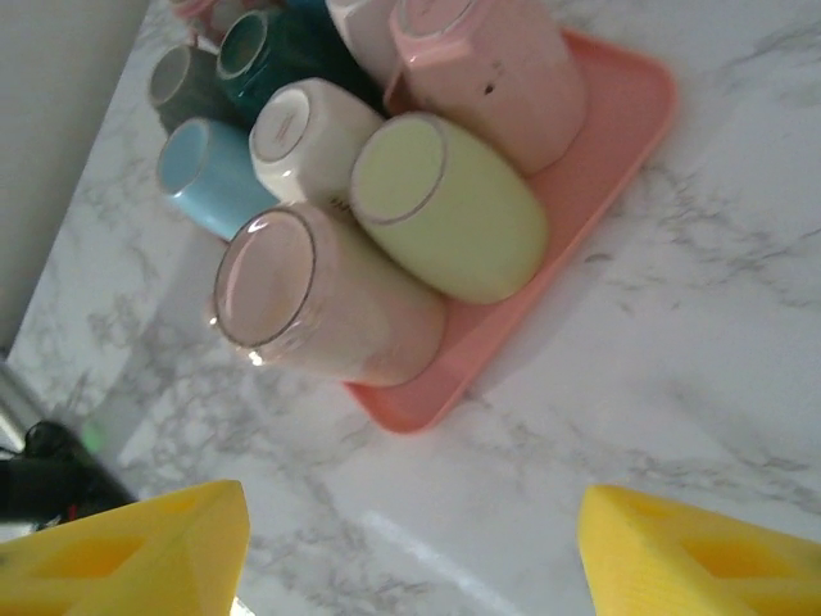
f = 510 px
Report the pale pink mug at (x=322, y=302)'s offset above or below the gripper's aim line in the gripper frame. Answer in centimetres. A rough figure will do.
Down: 2 centimetres.
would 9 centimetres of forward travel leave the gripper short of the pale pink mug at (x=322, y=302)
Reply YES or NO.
YES.
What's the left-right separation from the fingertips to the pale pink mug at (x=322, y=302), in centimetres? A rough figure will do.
Left: 4 centimetres.
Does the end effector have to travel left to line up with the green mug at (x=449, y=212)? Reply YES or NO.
NO.
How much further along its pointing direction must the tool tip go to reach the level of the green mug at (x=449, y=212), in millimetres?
About 157 millimetres.
